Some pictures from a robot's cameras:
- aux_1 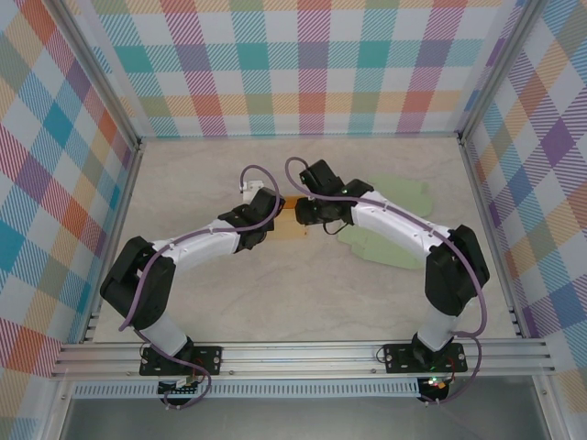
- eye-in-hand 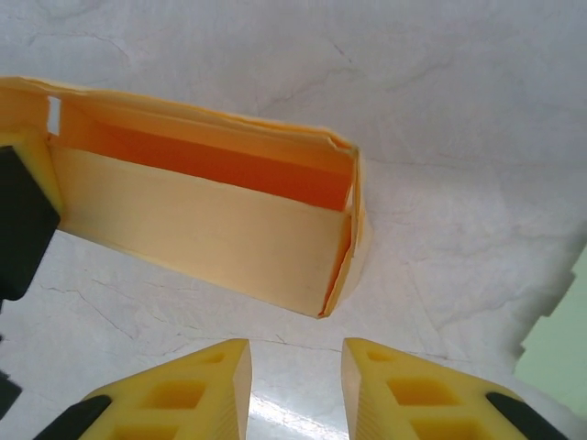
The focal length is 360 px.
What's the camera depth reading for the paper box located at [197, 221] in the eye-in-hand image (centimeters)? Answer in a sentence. I'd say 13.5 centimetres.
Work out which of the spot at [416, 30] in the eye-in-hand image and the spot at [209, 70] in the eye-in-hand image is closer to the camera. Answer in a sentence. The spot at [416, 30] in the eye-in-hand image sits closer.
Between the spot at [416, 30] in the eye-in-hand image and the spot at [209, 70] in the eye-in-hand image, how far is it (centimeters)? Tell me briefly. approx 14.1 centimetres
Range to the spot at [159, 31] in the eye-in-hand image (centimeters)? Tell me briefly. Approximately 26.9 centimetres.
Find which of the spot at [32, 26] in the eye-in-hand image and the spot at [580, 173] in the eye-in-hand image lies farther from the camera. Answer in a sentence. That's the spot at [32, 26] in the eye-in-hand image.
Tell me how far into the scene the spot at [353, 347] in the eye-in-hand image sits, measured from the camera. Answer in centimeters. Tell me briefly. Roughly 8.3 centimetres.
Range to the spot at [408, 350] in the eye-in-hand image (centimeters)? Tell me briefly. Estimated at 21.2 centimetres.
